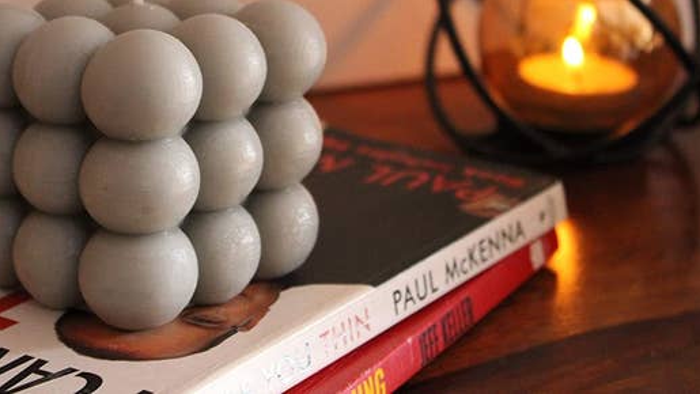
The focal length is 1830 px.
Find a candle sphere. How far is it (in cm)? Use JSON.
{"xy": [142, 86], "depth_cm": 36.3}
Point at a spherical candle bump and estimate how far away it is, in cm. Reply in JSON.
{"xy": [139, 184], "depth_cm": 36.9}
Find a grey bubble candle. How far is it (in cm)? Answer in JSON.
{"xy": [135, 146], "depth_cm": 37.2}
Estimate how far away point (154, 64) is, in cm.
36.4
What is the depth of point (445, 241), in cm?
42.1
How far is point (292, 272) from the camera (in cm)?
40.9
